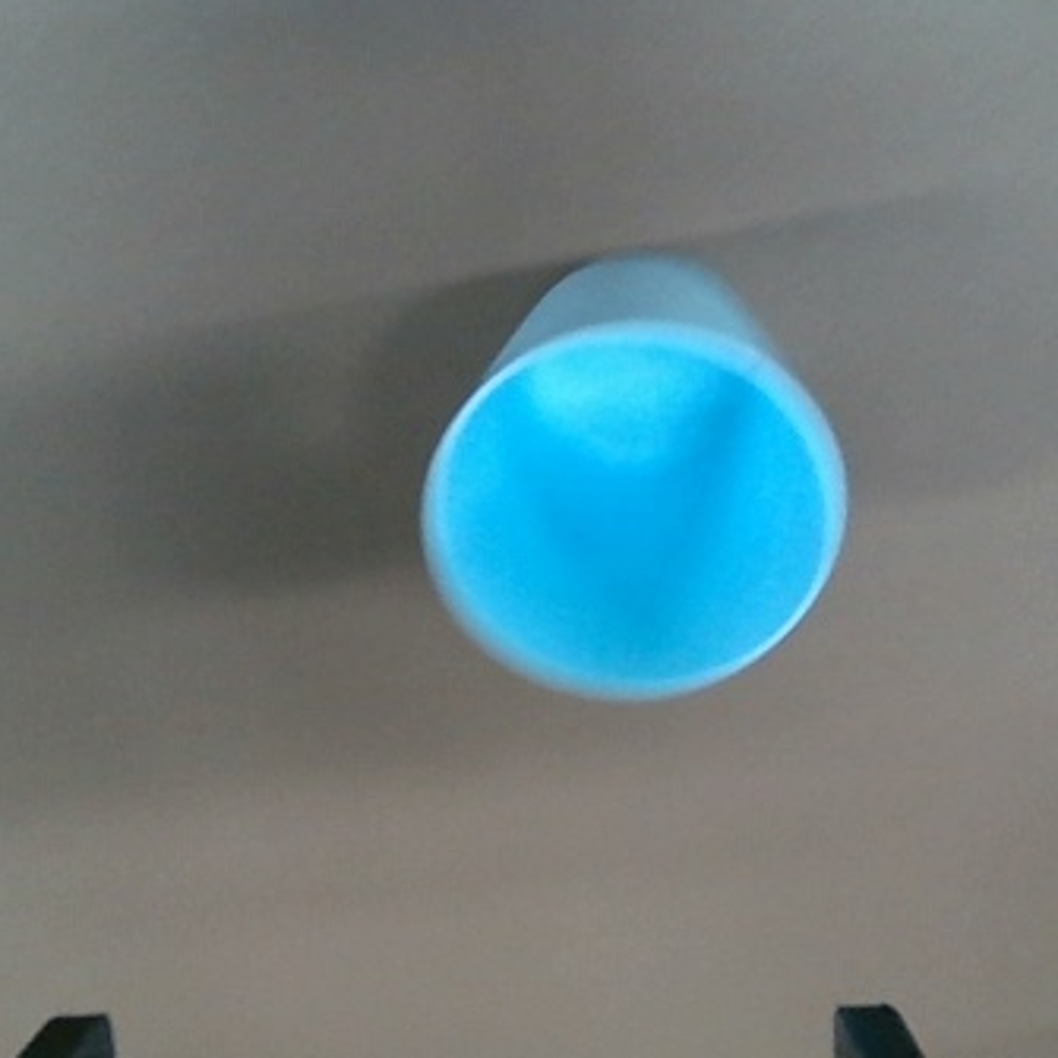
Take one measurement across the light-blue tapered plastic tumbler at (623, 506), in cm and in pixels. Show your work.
True size ≈ 8.0 cm
Opposite edges: (483, 647), (775, 354)
Apparent size = √((775 − 483)² + (647 − 354)²) = 414 px
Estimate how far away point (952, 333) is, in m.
0.29
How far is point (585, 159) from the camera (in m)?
0.27
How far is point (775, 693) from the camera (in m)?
0.34
